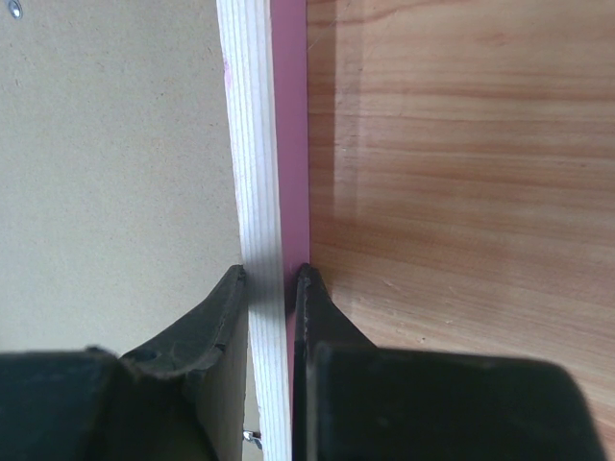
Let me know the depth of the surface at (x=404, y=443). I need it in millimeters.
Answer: 30 mm
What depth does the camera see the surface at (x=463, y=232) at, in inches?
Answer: 5 in
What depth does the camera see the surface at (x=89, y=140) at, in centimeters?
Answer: 17 cm
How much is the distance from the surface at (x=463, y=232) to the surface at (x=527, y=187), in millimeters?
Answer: 21 mm
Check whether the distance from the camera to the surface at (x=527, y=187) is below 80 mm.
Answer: No
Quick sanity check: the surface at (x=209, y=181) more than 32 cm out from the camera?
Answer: No
